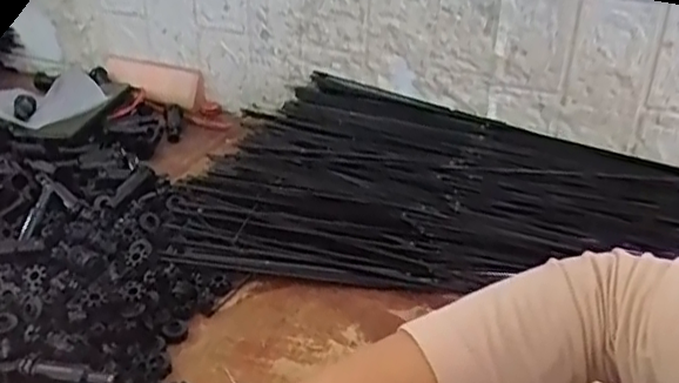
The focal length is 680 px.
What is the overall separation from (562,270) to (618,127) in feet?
1.04

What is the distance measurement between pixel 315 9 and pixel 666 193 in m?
0.39

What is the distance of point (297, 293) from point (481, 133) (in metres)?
0.25

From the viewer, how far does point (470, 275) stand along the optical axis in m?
0.56

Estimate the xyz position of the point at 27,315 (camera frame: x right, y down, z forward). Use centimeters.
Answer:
(-21.9, 8.7, 48.0)

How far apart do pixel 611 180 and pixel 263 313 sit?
331 mm

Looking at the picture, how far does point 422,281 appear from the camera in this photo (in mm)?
557

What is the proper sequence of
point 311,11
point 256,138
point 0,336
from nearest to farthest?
1. point 0,336
2. point 256,138
3. point 311,11

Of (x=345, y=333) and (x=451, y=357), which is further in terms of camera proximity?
(x=345, y=333)

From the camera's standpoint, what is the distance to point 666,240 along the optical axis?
1.893 feet

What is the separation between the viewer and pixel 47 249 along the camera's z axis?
549mm

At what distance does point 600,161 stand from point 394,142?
0.638ft

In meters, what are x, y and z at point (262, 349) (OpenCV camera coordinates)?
(-0.057, 0.117, 0.506)

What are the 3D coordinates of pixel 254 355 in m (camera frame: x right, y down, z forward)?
(-0.062, 0.120, 0.501)

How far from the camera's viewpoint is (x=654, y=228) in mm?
574

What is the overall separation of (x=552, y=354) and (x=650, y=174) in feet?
1.12

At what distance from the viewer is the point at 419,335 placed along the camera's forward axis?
36.3cm

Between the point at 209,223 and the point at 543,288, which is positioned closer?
the point at 543,288

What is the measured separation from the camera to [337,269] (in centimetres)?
56.5

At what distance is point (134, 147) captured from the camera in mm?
747

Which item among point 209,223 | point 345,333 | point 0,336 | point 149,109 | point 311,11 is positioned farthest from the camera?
point 149,109

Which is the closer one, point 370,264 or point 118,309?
point 118,309

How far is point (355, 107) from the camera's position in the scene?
2.351 ft
